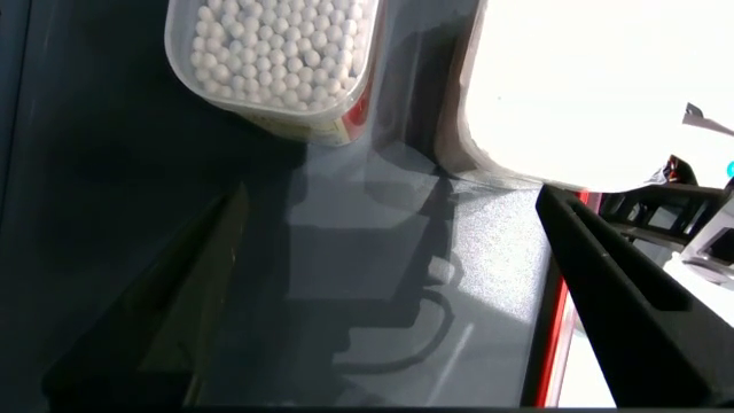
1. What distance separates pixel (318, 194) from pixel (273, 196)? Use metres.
0.022
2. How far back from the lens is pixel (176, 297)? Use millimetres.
79
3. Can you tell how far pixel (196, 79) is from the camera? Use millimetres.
112
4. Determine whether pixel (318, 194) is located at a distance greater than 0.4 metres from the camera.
nope
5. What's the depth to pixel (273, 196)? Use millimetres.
187
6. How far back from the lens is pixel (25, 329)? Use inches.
7.7
